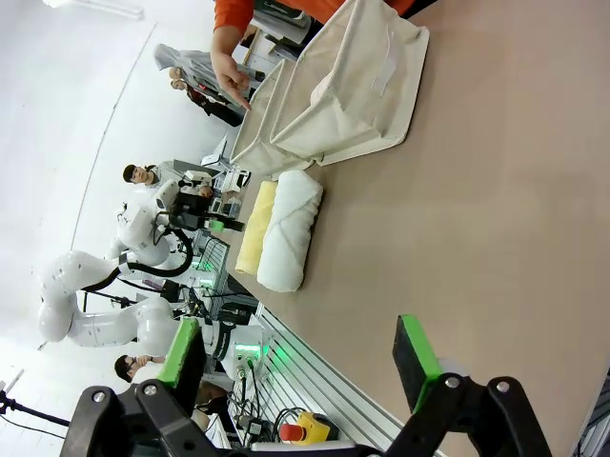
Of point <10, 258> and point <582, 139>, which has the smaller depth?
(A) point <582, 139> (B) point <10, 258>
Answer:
A
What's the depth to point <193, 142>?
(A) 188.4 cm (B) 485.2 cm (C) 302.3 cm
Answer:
B
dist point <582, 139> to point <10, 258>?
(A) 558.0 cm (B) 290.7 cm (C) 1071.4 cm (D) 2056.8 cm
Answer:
A
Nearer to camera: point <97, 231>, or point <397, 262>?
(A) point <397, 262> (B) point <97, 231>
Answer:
A
